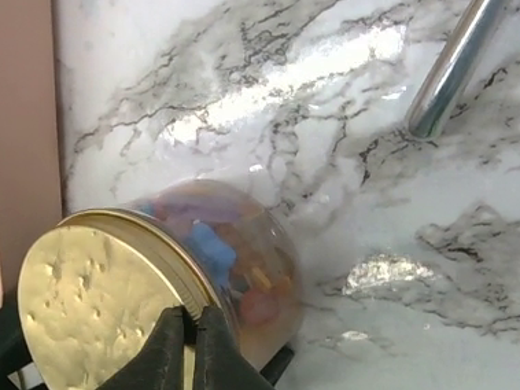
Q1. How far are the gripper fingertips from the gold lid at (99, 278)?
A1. 1.4 in

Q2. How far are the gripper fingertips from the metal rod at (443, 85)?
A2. 3.6 in

